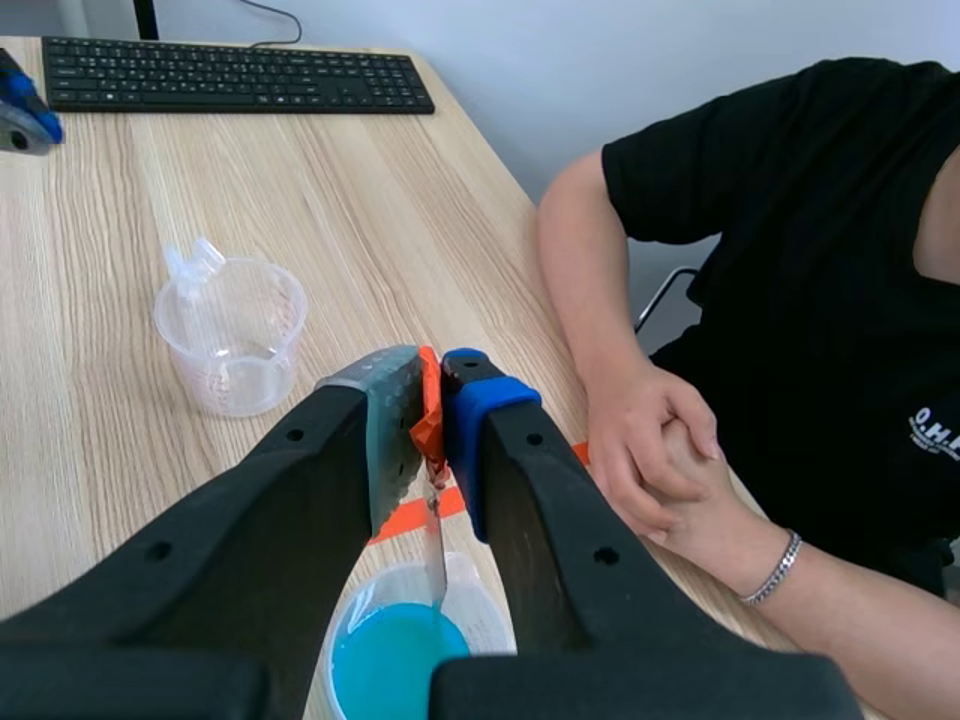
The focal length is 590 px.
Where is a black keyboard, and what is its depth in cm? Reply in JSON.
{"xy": [95, 75], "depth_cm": 60.6}
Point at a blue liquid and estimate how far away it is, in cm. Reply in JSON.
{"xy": [384, 660], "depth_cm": 34.1}
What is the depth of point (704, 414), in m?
0.435
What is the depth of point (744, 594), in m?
0.420
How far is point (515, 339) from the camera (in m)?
0.553
